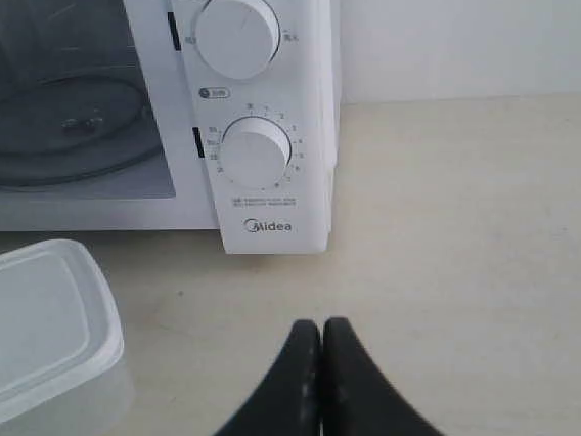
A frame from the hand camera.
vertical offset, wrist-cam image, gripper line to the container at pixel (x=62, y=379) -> 9.5 cm down
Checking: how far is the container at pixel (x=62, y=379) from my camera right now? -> ~26.0 cm
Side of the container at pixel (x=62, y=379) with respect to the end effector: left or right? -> left
